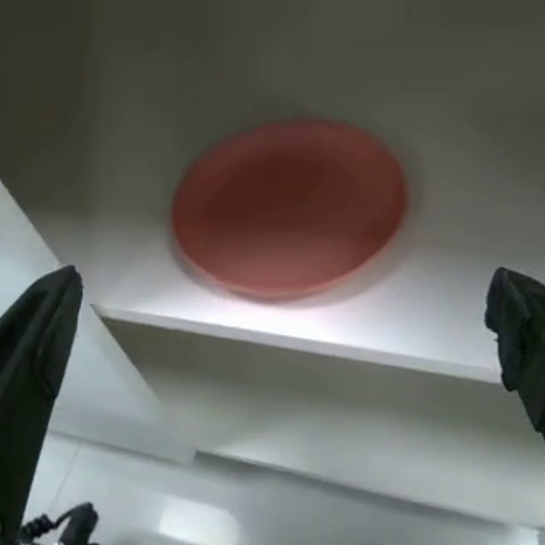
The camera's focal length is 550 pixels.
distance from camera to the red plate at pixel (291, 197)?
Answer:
0.369 meters
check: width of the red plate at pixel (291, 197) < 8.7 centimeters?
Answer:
No
